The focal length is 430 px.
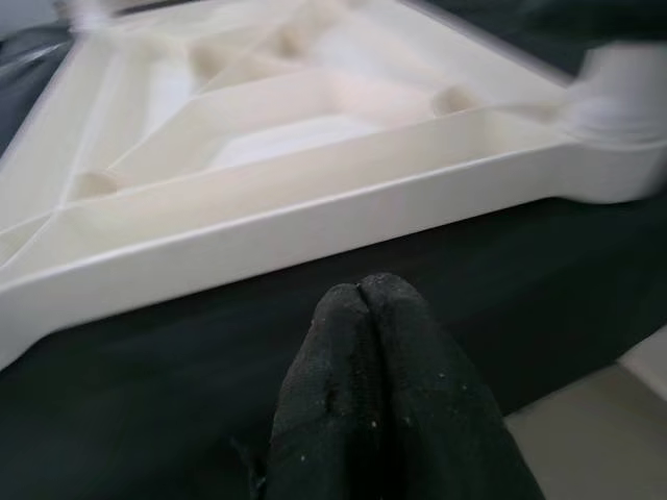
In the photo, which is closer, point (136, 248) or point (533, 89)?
point (136, 248)

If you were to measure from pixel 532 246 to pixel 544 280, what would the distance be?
18mm

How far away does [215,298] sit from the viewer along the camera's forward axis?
0.174 meters

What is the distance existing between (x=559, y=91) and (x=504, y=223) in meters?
0.075

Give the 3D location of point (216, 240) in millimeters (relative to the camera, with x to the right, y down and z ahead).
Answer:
(-46, -4, 158)

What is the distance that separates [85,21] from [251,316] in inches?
17.81

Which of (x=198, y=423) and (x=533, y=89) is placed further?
(x=533, y=89)

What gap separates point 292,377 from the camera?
0.070 metres

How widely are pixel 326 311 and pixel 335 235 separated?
9.1cm

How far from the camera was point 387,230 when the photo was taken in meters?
0.181

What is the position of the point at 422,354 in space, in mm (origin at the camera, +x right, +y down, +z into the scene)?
(13, 16, 66)

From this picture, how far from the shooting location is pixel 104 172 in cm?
21.1

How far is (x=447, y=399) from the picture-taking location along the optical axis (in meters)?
0.060

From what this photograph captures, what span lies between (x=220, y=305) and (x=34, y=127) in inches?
6.79

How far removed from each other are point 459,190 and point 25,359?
0.188m

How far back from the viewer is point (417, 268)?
18.3cm

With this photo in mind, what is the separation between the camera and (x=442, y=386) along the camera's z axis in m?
0.061

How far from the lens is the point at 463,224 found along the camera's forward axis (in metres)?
0.196

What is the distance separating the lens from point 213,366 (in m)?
0.156

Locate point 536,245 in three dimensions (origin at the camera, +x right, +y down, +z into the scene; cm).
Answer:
(8.8, -0.2, 18.6)
